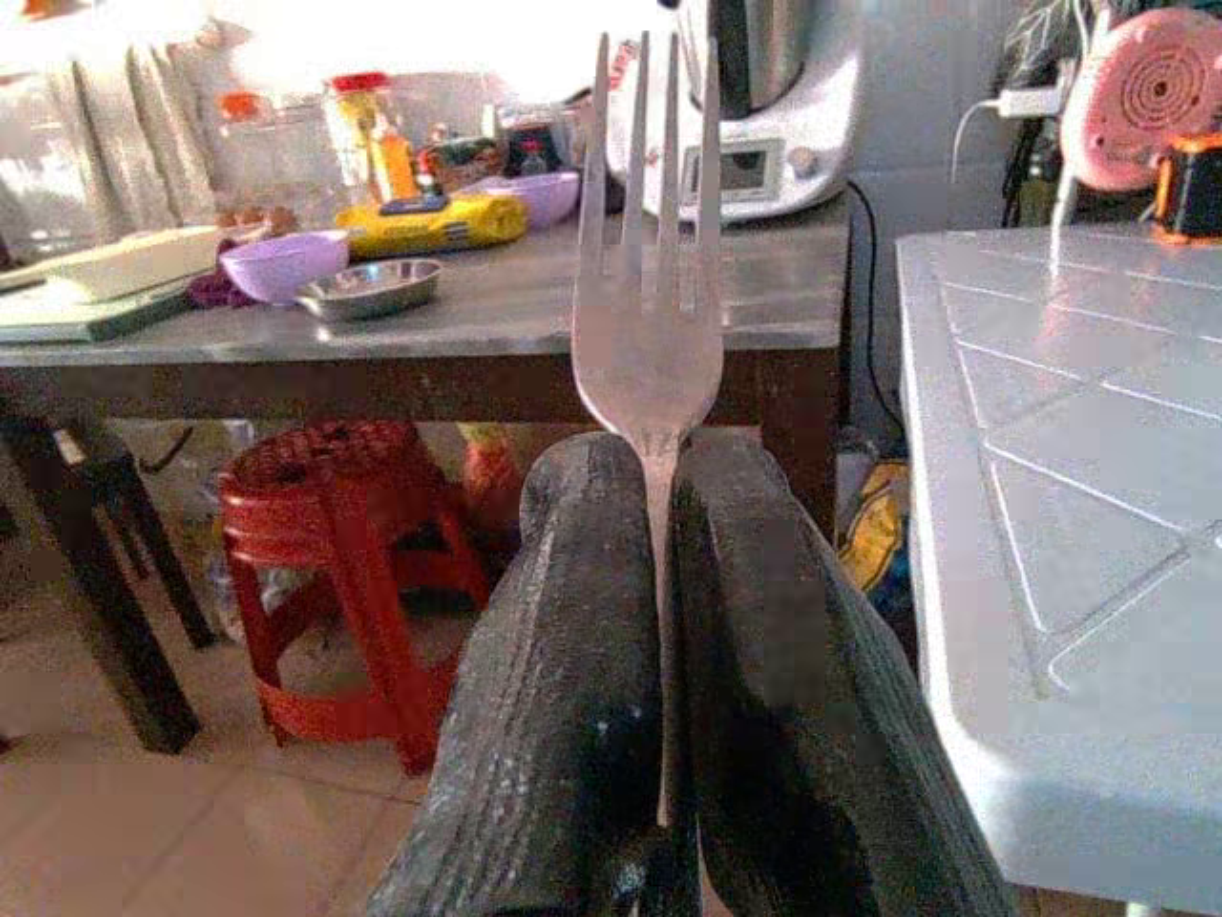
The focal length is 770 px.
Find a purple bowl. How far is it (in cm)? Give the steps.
Position in the image: (270, 268)
Edges: (233, 282), (348, 256)
Span in the image = √((348 - 233)² + (282 - 256)²) = 118 px
Real span ≈ 12.7 cm
Distance = focal length × real span / span in the image = 770 × 12.7 / 118 = 82.9 cm
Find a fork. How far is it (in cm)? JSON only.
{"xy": [646, 348], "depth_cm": 11.9}
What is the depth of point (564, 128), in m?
1.203
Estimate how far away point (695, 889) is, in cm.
6.9
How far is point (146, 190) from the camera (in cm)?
147.1
